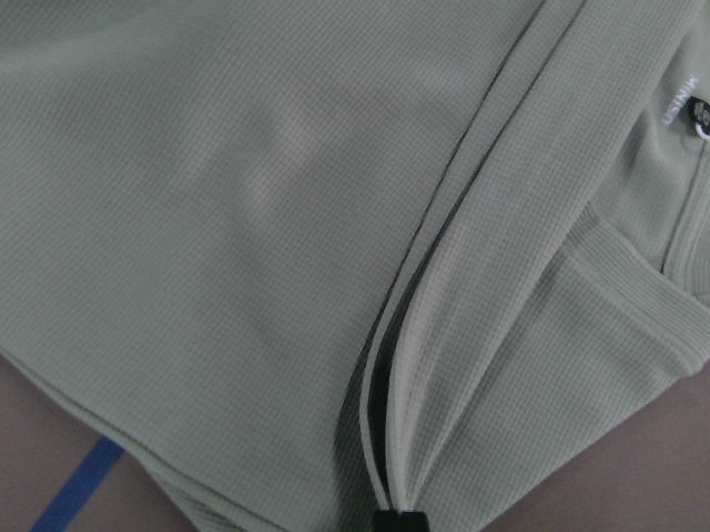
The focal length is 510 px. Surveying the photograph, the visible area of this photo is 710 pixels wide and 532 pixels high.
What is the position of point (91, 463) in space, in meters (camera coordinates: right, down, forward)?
(-0.092, 0.069, 0.178)

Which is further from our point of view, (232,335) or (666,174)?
(666,174)

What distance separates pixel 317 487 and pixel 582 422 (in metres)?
0.101

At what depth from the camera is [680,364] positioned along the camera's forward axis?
7.76 inches

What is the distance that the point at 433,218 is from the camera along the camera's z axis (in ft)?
0.634

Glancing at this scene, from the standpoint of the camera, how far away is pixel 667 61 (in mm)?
211

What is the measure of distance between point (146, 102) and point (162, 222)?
45mm

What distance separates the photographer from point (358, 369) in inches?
7.23

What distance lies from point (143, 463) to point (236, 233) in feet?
0.275

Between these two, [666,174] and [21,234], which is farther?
[666,174]

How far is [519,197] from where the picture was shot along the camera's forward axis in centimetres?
19.5

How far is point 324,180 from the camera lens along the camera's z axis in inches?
7.69

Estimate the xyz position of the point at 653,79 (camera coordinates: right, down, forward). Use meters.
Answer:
(0.121, -0.075, 0.208)

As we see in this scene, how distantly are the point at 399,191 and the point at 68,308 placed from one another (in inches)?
4.99

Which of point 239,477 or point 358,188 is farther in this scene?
point 358,188

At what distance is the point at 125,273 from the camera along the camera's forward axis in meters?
0.184

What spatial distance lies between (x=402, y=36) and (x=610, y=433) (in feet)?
0.572

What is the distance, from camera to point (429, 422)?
178 mm

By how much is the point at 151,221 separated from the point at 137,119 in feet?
0.126

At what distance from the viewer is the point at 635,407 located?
0.194m

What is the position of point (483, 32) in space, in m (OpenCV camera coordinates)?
(0.053, -0.097, 0.214)
